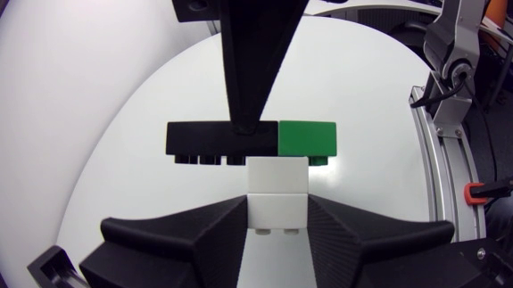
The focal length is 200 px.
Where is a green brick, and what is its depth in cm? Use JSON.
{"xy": [308, 137], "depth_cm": 10.8}
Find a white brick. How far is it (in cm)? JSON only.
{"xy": [277, 182], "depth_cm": 10.4}
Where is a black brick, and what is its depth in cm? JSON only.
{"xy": [221, 141], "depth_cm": 10.7}
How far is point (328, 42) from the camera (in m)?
0.507
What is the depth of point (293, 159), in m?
0.105
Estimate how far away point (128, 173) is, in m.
0.366
